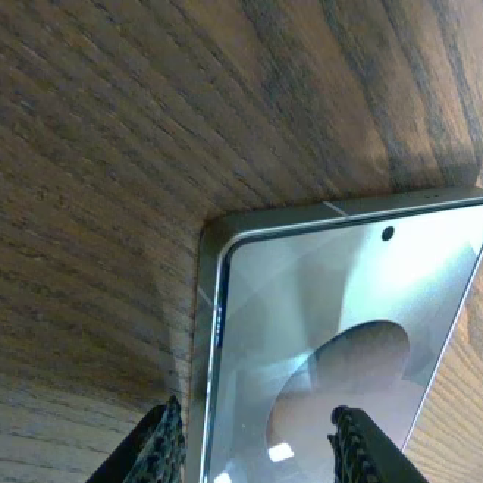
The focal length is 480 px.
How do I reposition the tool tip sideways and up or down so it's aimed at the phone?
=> 0.014 meters right and 0.027 meters up
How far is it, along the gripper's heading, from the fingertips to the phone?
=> 0.015 meters
